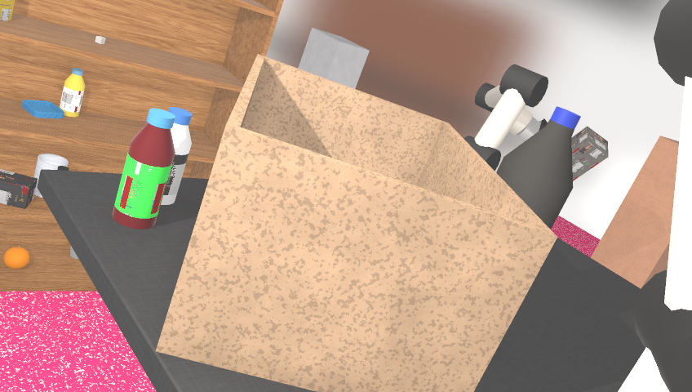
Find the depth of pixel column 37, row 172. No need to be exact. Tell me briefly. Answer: Pixel column 37, row 172 sits about 1.74m away.
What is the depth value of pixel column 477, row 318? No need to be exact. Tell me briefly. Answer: Approximately 0.54m.
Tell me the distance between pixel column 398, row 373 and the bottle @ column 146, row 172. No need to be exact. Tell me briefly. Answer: About 0.37m, straight-line.
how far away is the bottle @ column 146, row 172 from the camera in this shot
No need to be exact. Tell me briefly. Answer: I'd say 0.68m.
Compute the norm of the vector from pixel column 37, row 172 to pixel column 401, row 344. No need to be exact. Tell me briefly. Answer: Straight line: 1.55m.
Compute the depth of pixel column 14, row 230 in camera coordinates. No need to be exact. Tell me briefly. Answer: Pixel column 14, row 230 sits about 1.90m away.
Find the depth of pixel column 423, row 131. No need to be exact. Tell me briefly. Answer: It's roughly 0.88m from the lens.
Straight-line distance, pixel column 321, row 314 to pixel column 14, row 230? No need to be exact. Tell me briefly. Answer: About 1.73m, straight-line.
